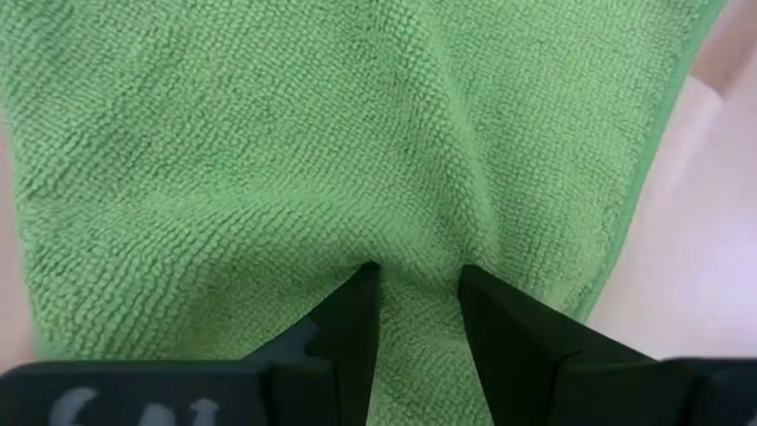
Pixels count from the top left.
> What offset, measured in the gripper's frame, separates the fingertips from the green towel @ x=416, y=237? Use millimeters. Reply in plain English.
The fingertips need to go 0 mm left, 12 mm up and 5 mm forward.
